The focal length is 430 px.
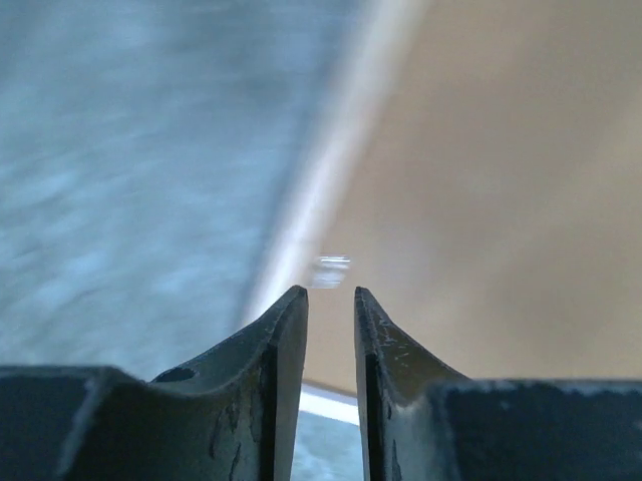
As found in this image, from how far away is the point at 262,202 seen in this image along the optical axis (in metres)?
0.23

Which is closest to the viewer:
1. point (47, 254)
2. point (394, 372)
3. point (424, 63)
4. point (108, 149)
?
point (394, 372)

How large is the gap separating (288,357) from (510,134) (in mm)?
173

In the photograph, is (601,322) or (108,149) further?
(601,322)

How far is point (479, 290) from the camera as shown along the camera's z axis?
254 millimetres

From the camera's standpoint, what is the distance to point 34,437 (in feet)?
0.10

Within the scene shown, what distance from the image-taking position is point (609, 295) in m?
0.26

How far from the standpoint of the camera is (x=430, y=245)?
24.2cm

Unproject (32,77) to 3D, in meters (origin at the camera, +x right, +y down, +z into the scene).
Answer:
(-0.134, -0.076, 0.208)

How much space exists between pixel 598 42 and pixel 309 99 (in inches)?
5.47

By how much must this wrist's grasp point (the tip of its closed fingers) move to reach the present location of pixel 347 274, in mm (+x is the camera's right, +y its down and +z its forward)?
(13, 1, 102)

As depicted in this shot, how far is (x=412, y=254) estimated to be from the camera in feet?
0.80

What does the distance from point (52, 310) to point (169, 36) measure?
17.4 cm

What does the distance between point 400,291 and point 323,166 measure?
0.09 m

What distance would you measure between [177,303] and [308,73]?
15.1cm

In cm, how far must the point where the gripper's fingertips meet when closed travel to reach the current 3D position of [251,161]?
10.2

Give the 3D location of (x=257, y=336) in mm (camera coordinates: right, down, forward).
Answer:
(-14, 21, 97)

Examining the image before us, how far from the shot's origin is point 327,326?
26.6cm

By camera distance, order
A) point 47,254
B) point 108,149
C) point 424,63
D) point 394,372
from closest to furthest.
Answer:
point 394,372, point 424,63, point 108,149, point 47,254

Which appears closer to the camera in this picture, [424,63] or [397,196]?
[424,63]

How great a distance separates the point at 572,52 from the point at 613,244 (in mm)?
113

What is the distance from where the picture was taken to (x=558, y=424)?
3.0 cm

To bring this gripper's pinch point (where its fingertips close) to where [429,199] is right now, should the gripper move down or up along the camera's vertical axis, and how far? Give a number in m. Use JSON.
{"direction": "up", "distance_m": 0.040}

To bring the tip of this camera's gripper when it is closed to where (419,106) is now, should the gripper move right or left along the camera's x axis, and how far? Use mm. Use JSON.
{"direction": "right", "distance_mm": 45}

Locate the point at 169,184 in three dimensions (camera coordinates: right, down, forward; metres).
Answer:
(-0.078, -0.029, 0.229)

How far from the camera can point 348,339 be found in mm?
270

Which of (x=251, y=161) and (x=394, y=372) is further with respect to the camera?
(x=251, y=161)
